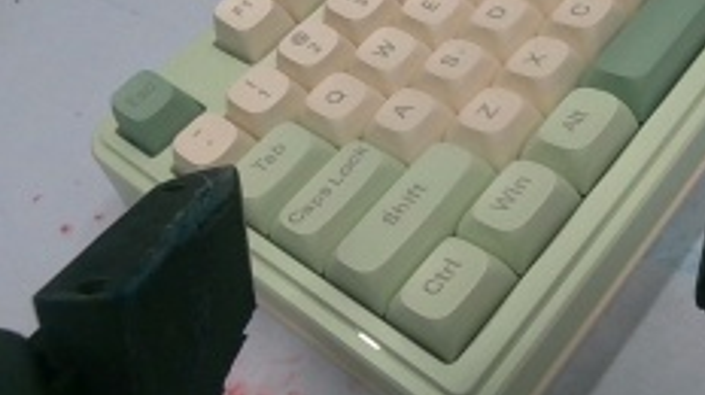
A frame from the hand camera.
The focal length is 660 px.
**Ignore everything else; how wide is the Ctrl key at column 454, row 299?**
1.7 cm.

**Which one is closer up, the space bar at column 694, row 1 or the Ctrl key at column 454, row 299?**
The Ctrl key.

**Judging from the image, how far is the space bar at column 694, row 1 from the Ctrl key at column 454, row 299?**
9.4 cm.

